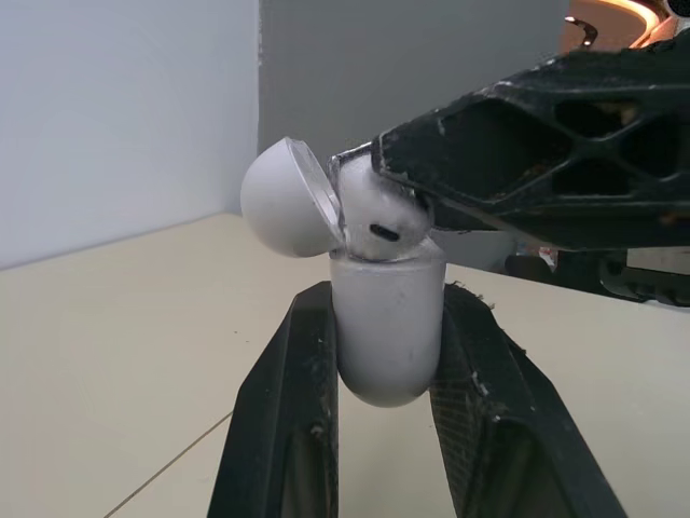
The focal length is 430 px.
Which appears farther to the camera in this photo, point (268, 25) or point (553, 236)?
point (268, 25)

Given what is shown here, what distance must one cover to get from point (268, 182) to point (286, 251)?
1.3cm

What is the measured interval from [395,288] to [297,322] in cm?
1.8

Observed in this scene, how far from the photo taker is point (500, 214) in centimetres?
6.2

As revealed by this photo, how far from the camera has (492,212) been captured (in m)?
0.062

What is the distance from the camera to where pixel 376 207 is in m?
0.064

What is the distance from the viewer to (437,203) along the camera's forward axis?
0.069m

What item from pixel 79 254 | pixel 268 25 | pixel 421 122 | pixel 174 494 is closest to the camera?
pixel 421 122

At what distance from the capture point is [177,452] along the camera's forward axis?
0.822 feet

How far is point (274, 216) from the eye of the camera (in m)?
0.069

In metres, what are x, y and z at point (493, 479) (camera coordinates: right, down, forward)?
(0.021, 0.032, 0.062)

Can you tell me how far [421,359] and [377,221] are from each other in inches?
0.99

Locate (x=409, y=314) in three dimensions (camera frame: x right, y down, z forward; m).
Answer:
(0.010, 0.009, 0.069)

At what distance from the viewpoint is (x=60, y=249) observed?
0.544 meters

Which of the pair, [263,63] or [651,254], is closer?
[651,254]

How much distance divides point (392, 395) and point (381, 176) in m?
0.038

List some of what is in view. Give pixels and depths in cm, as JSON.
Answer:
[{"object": "earbud case", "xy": [386, 328], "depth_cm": 7.0}]

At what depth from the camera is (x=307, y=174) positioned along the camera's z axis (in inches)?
2.77
